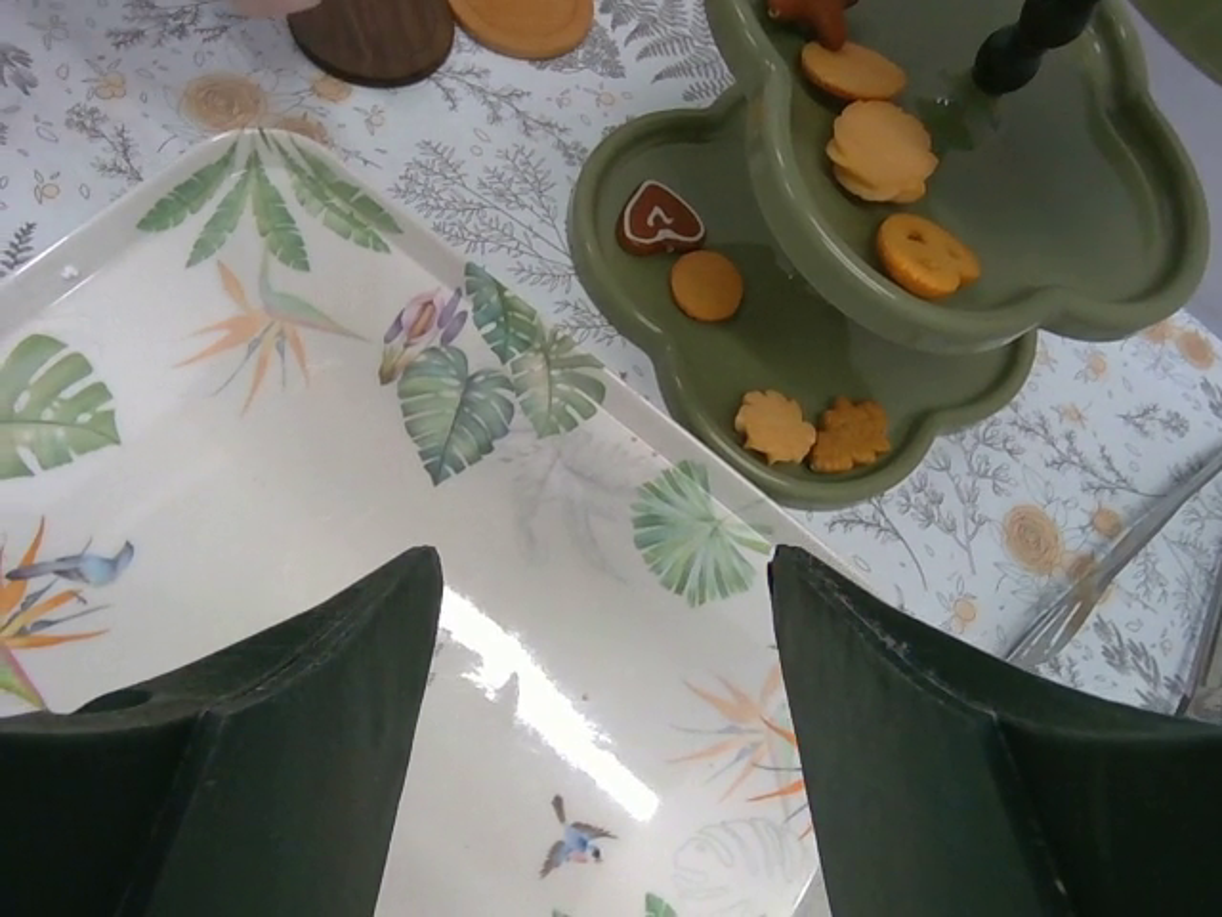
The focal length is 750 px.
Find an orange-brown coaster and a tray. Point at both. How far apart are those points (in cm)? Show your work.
Orange-brown coaster: pixel (531, 29), depth ≈ 44.1 cm
Tray: pixel (787, 342), depth ≈ 41.4 cm
Difference in the image plane ≈ 23.9 cm
Depth difference = 44.1 - 41.4 = 2.7 cm
Distance = sqrt(difference in the image plane^2 + depth difference^2) = sqrt(23.9^2 + 2.7^2) = 24.1 cm
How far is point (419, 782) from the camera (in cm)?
30.3
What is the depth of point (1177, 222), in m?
0.322
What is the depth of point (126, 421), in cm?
32.1
